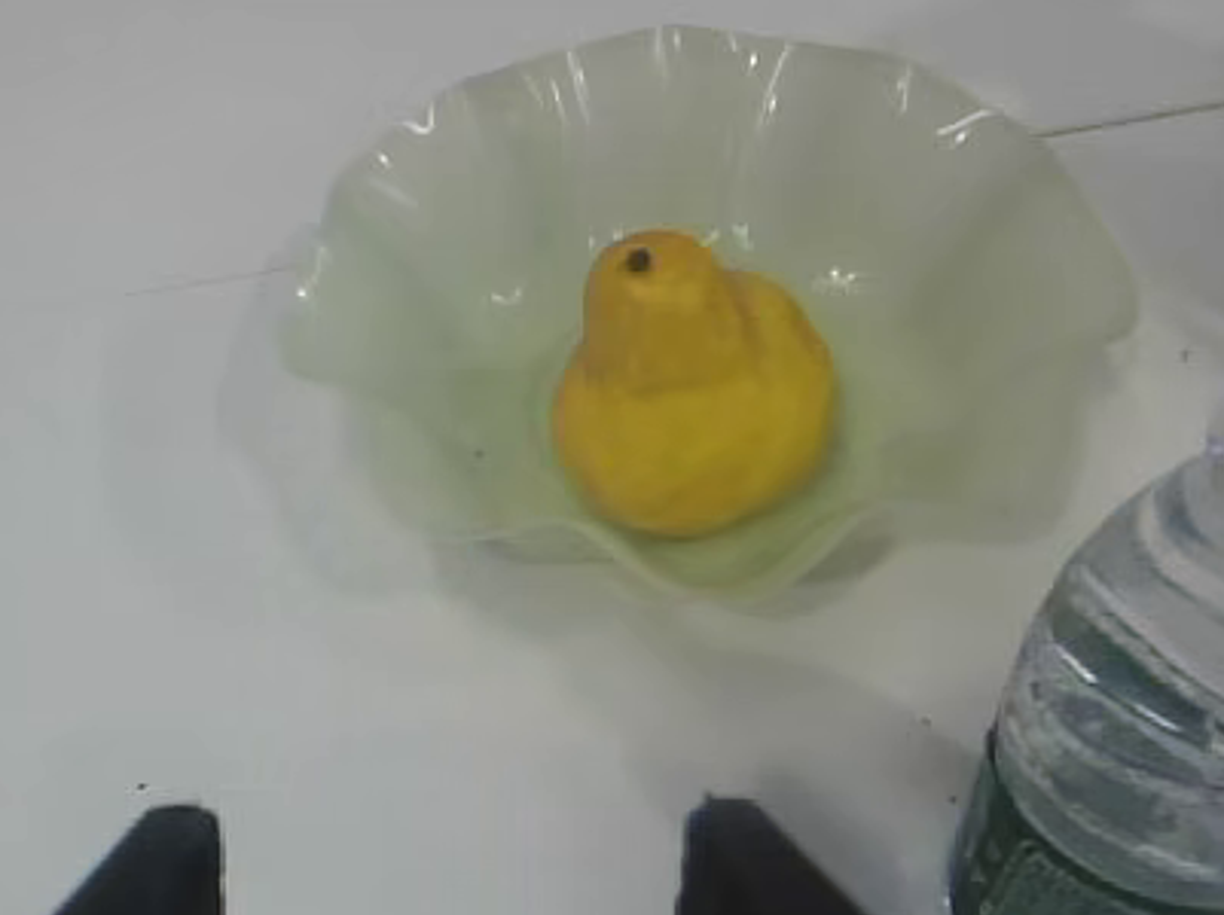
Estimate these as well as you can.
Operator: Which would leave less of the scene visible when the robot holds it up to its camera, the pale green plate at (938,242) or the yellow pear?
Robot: the pale green plate
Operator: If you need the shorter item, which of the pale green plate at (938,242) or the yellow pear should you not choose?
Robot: the pale green plate
